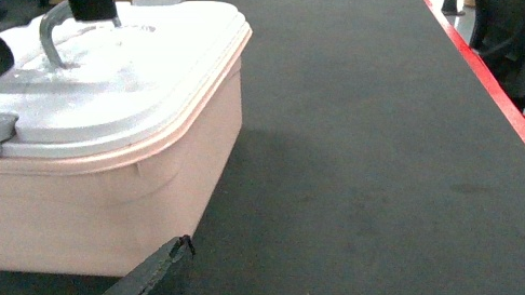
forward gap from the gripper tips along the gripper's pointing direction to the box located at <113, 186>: 0.163 meters
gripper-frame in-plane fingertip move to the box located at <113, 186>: 0.154 meters left, 0.096 meters down
